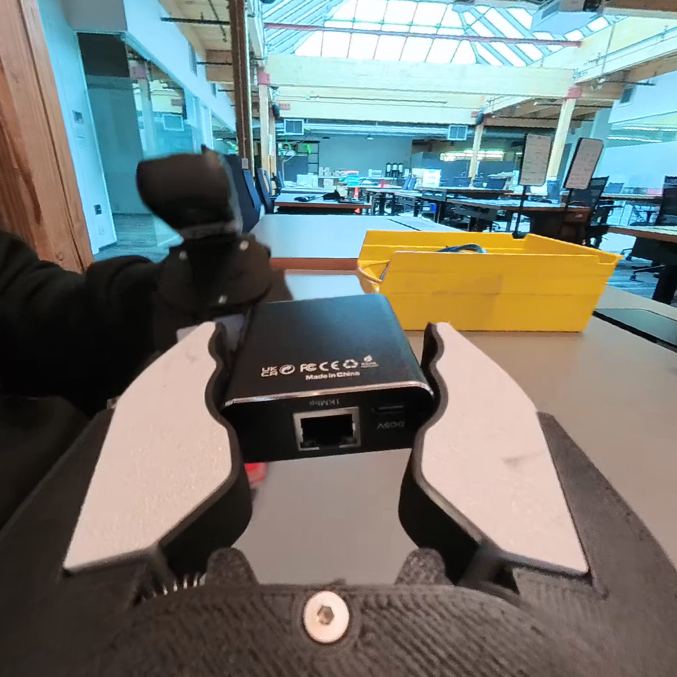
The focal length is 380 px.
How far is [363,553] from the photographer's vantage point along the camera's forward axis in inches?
7.62

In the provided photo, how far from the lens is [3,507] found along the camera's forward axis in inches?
8.07

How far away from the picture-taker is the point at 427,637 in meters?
0.05

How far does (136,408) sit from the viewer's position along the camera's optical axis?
87 mm

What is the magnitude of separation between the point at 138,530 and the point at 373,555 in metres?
0.16

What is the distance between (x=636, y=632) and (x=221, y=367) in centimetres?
9.3

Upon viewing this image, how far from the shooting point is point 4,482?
8.43 inches

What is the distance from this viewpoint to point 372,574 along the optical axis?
18.3cm

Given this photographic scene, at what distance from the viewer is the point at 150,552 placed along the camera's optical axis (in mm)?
59

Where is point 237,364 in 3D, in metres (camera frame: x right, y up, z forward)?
(-0.028, -0.008, 0.102)

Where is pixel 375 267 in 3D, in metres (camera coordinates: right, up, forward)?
(0.057, 0.114, 0.643)

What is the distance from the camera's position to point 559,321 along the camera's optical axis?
1.672 feet

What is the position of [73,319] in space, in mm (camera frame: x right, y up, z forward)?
(-258, 17, 361)

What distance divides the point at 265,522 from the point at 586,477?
0.583 feet

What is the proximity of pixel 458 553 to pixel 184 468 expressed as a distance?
0.05 m

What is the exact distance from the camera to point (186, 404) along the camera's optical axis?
8.8cm
